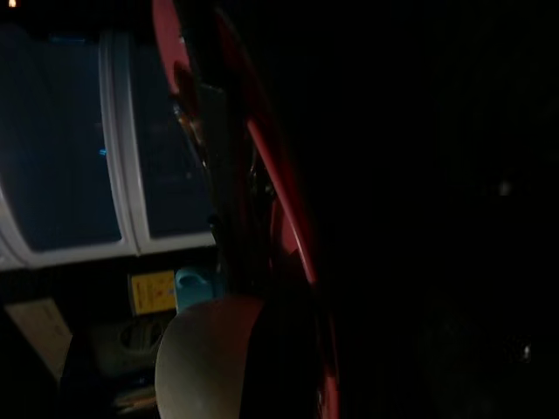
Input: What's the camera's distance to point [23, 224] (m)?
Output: Its depth is about 0.342 m.
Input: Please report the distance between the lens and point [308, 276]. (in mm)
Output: The depth is 78 mm.
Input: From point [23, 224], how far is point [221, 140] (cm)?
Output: They're about 35.1 cm apart.
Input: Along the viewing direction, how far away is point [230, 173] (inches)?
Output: Maybe 3.6 in.
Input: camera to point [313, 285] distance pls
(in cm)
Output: Somewhere near 7.7 cm.
